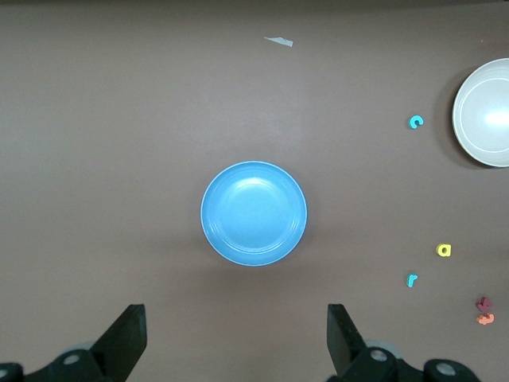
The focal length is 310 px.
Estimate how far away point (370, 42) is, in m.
0.574
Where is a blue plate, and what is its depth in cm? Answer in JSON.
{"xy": [253, 203], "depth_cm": 59.2}
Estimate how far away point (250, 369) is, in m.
0.626
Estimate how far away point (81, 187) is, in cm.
59.2
